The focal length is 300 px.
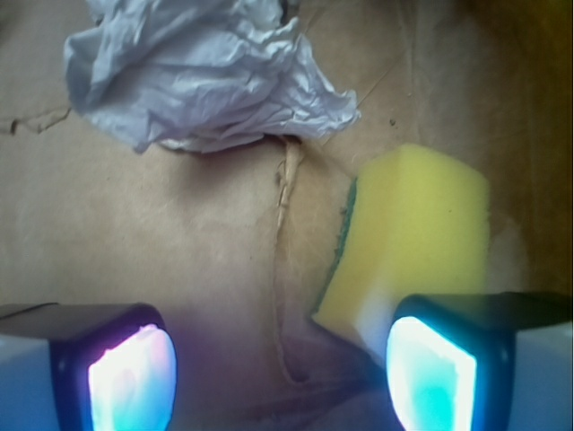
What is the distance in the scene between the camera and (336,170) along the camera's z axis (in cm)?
9.5

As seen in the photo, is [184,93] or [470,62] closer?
[184,93]

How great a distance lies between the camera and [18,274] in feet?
0.256

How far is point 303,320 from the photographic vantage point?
0.292 ft

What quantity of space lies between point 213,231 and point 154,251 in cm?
1.8

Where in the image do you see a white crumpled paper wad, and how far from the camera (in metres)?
(206,72), 0.053 metres

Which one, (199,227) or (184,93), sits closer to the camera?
(184,93)

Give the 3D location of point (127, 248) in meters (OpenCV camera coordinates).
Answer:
(-0.041, 0.008, 0.083)

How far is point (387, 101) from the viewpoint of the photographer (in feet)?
0.331

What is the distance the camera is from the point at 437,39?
3.94 inches

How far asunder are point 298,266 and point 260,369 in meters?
0.033

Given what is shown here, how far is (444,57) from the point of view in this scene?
100mm

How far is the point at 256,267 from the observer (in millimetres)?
89

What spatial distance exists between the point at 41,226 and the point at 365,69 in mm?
113

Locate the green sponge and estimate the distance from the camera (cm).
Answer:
(413, 233), 7.9 cm

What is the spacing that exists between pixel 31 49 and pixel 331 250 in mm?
114

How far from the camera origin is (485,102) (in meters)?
0.098

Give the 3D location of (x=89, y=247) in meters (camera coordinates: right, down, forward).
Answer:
(-0.052, 0.008, 0.082)

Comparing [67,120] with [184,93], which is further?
[67,120]
